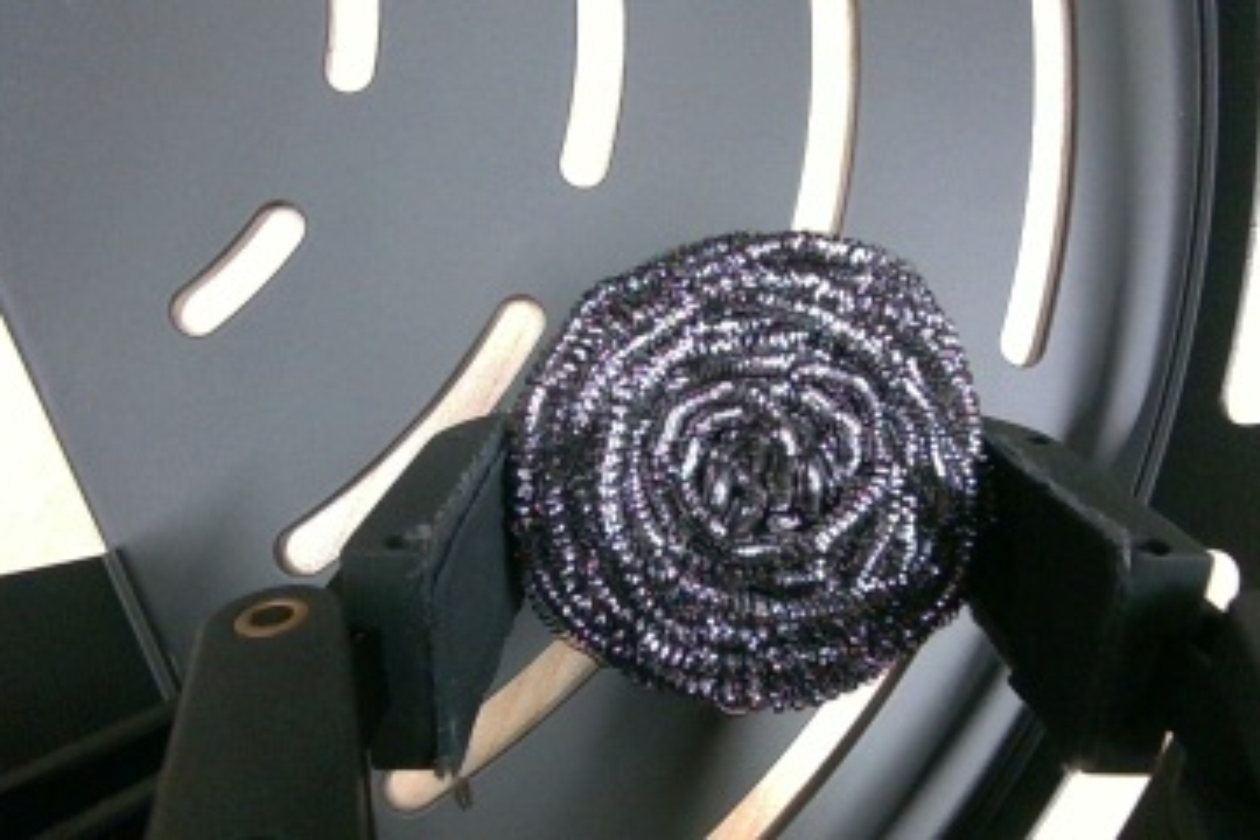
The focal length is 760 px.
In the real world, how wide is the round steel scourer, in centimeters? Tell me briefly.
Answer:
Maybe 4.5 cm.
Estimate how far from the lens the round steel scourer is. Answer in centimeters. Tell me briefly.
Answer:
Maybe 7.2 cm.
